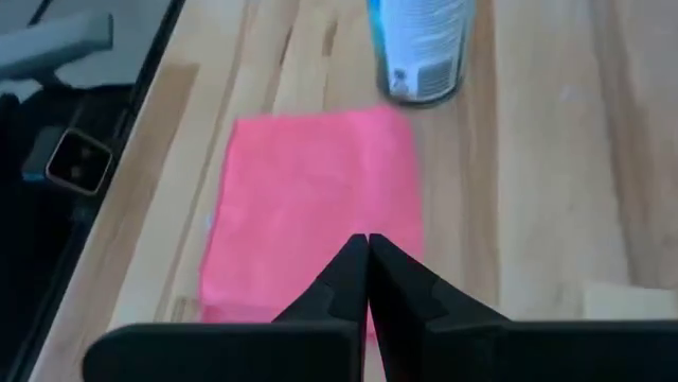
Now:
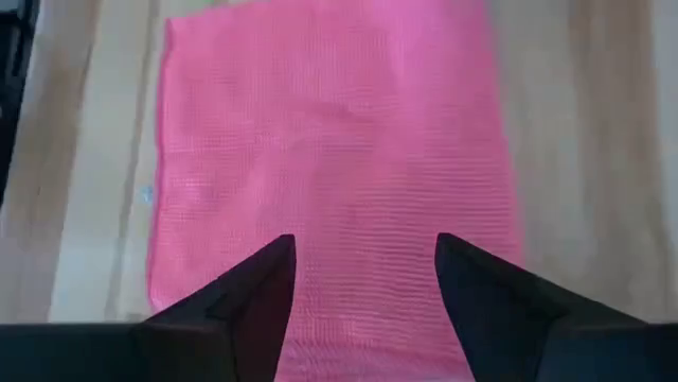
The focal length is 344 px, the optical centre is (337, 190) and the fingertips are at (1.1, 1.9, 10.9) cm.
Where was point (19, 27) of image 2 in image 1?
[127, 108]
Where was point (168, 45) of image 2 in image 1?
[234, 134]
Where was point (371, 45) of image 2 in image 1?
[354, 149]
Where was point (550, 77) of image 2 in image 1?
[447, 177]
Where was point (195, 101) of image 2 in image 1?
[247, 168]
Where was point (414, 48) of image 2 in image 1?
[378, 154]
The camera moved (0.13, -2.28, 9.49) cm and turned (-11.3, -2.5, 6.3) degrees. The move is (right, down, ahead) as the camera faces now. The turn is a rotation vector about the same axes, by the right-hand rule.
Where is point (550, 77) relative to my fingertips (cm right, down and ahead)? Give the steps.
In image 1: (447, 177)
Lens distortion: small
Without the rotation = (447, 177) rotated by (11.3, 2.5, -6.3) degrees = (462, 93)
Parallax in x = 462 - 550 = -88 px
Pixels from centre = 462 - 337 = 125 px
Depth = (focal length * move right - pixels from centre * move ahead) / parallax = (344 * 0.13 - 125 * 9.49) / (-88) = (44.72 - 1186.25) / (-88) = -1141.53 / (-88) = 13.0 cm
Right of the camera = (x - centre x) * depth / focal length = (550 - 337) * 13.0 / 344 = 8.0 cm
Down from the camera = (y - centre y) * depth / focal length = (77 - 190) * 13.0 / 344 = -4.3 cm
Offset = (right, down, depth) - fingertips = (8.0, -4.3, 13.0) - (1.1, 1.9, 10.9) = (6.9, -6.2, 2.1) cm
Would closing now pinch that exact spot? no
